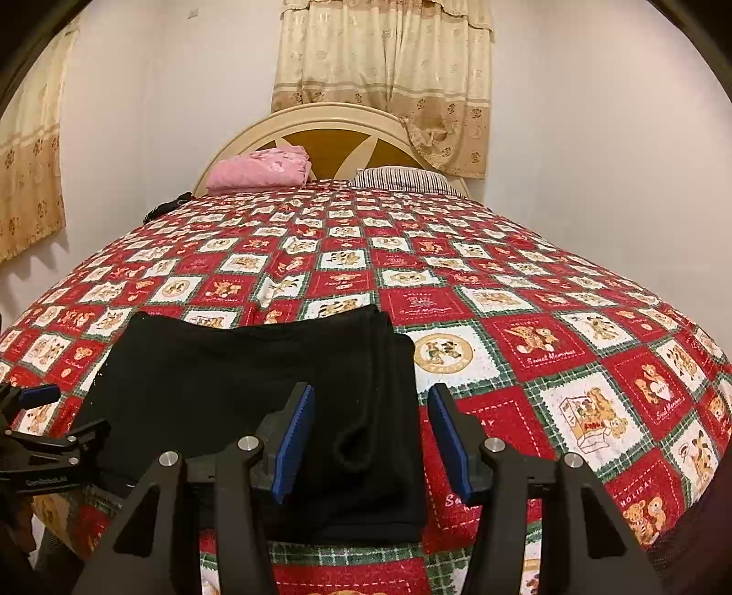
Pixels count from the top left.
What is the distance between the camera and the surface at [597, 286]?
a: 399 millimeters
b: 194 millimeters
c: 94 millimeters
a
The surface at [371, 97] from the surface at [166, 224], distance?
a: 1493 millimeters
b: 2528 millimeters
a
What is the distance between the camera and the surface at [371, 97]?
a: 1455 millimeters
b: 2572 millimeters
a
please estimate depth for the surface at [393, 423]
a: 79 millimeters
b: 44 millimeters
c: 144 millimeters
c
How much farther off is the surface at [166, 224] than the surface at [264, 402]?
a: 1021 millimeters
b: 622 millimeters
b
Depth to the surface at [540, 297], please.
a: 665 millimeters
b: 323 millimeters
b
